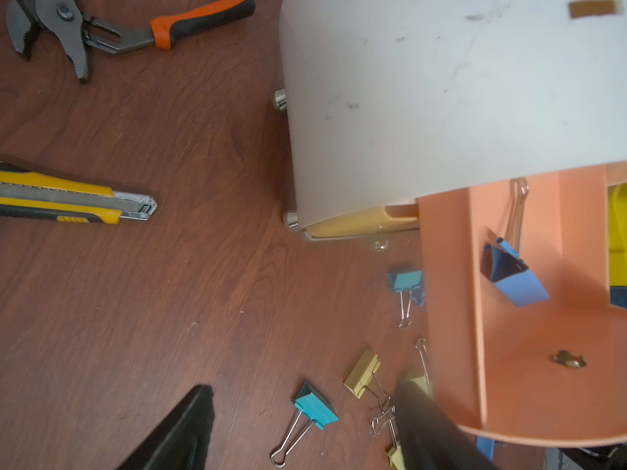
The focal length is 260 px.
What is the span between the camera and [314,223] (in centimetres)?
18.8

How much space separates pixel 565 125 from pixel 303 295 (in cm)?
25.2

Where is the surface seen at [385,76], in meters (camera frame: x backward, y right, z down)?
(-0.130, 0.035, -0.071)

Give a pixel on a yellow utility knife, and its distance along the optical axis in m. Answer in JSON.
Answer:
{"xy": [37, 195], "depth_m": 0.185}

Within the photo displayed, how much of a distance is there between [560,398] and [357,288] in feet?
0.714

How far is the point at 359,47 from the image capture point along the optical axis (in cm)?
13.9

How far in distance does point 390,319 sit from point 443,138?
299mm

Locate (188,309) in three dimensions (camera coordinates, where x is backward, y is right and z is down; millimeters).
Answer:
(-244, -118, 66)

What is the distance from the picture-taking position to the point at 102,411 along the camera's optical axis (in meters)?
0.207

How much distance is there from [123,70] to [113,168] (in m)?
0.083

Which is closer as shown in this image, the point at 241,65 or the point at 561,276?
the point at 561,276

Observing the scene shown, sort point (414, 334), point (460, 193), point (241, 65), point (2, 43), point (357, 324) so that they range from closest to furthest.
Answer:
point (460, 193) → point (2, 43) → point (241, 65) → point (357, 324) → point (414, 334)

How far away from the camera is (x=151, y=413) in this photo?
0.734 feet

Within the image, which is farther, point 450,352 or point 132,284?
point 132,284

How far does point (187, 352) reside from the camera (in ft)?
0.790

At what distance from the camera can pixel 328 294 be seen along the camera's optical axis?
32.3cm

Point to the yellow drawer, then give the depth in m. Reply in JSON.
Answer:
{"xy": [359, 222], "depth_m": 0.152}

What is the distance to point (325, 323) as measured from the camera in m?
0.317

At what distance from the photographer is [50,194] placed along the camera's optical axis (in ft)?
0.620
